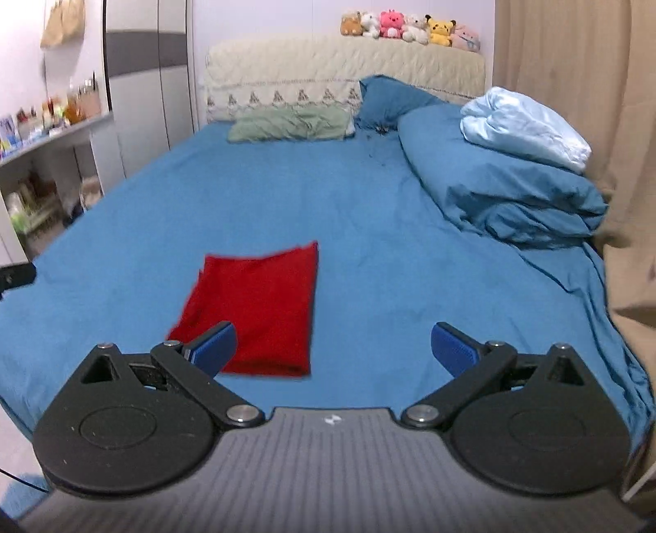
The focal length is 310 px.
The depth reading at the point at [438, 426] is 6 cm.
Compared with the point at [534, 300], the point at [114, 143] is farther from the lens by 48 cm.
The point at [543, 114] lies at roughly 55 cm from the camera.
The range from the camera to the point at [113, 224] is 82 cm.
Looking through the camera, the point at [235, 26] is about 141 cm away.
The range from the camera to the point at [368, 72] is 155 cm.
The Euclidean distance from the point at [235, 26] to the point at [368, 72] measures 92 cm.
